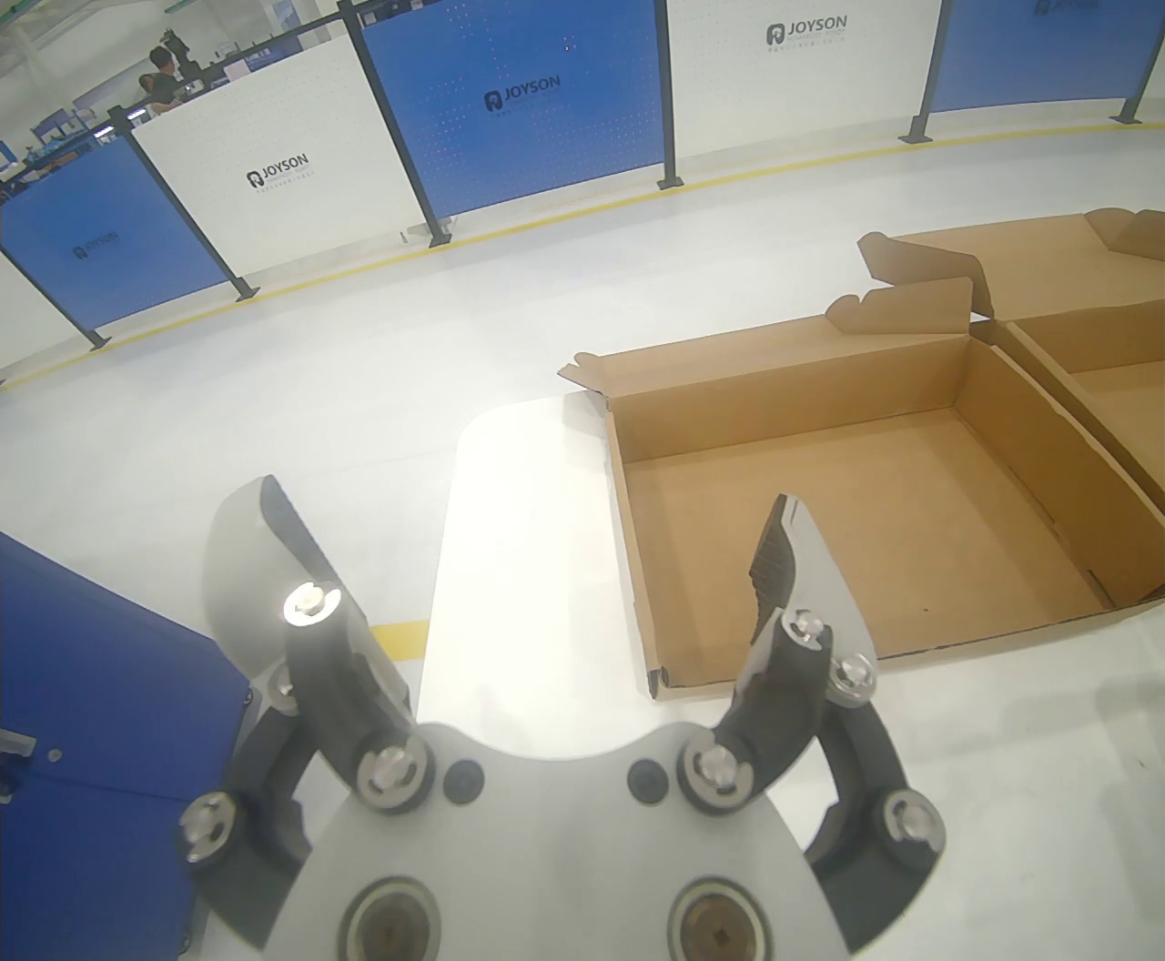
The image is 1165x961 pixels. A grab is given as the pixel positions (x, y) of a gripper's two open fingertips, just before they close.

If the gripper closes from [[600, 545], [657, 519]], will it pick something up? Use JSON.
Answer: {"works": true}

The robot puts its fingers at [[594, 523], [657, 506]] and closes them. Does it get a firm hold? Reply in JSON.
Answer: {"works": true}

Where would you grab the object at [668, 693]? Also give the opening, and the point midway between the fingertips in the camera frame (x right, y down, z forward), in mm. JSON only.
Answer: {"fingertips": [[608, 549], [650, 534]], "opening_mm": 32, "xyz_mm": [47, 45, 316]}

